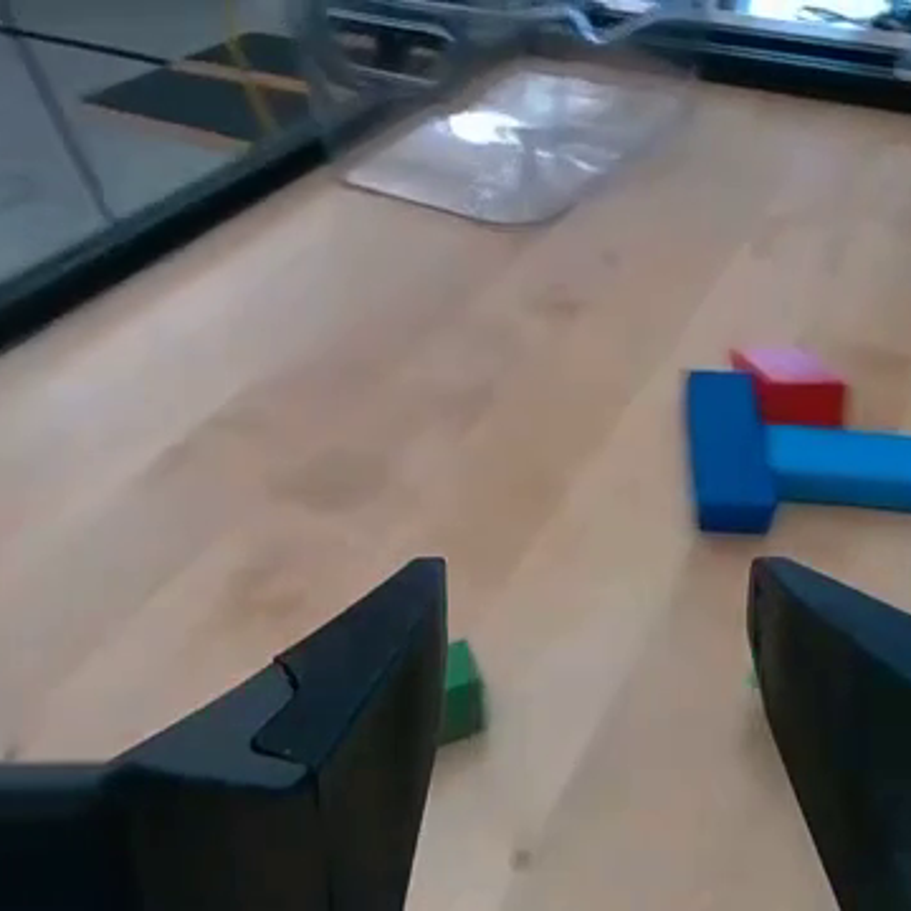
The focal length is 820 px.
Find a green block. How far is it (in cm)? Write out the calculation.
Pixel: (466, 687)
Edges: (463, 641), (463, 737)
Span in pixels = 737 - 641 = 96 px
Physical span ≈ 2.6 cm
Depth = focal length * physical span / span in pixels = 820 * 2.6 / 96 = 22.2 cm
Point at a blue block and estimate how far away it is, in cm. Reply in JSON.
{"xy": [899, 471], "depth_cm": 27.2}
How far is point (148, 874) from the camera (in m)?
0.039
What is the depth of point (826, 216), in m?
0.438
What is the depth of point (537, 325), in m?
0.364
